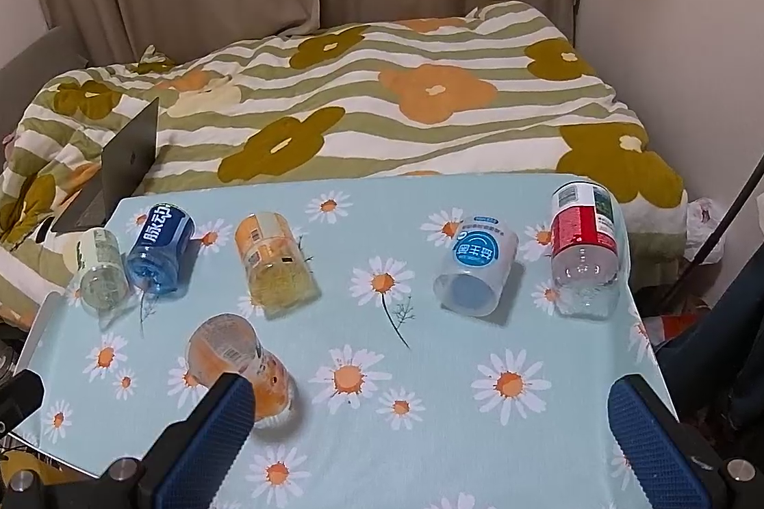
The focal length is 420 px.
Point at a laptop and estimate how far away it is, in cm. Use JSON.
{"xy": [128, 156], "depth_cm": 78.7}
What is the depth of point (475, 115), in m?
0.93
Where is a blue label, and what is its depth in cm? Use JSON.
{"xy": [474, 248], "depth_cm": 35.2}
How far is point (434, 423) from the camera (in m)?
0.32
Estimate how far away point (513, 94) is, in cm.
96.8
